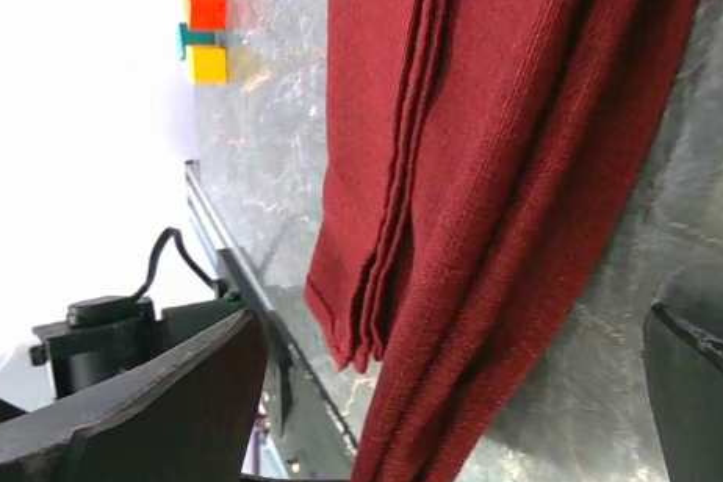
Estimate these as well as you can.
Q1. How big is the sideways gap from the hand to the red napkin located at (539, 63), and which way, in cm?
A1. 1.7 to the right

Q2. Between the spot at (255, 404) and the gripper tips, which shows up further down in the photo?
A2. the spot at (255, 404)

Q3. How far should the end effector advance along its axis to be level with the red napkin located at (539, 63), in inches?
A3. 1.2

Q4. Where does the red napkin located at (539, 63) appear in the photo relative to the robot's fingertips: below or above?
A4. above

